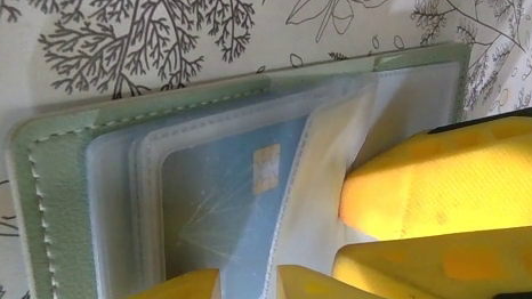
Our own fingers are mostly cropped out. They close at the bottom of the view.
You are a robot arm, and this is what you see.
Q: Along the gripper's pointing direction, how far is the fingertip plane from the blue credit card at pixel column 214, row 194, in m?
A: 0.008 m
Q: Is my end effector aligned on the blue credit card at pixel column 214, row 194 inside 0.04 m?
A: Yes
